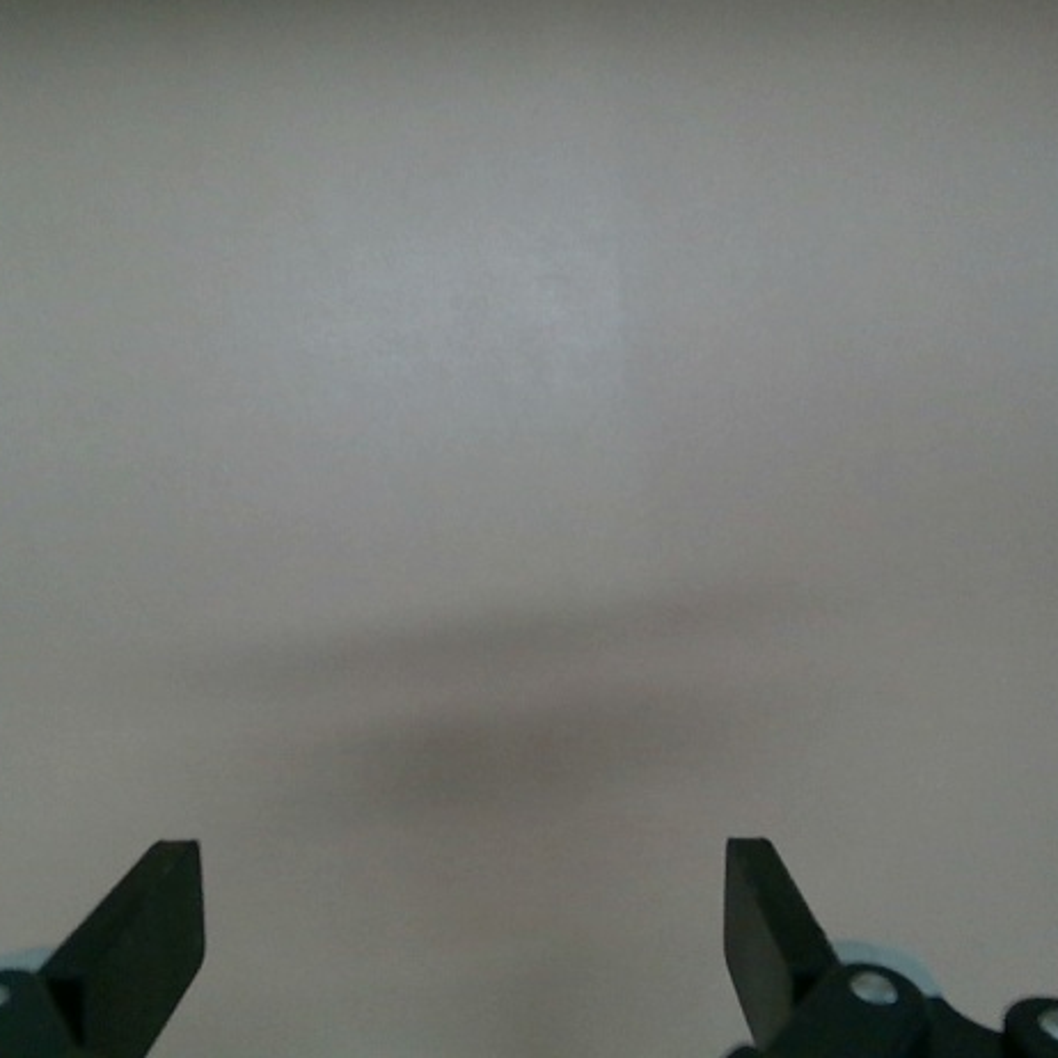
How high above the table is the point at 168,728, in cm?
It's 0.0 centimeters up.

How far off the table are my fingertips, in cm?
The drop is 42.9 centimeters.

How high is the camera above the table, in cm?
It's 58.7 centimeters up.

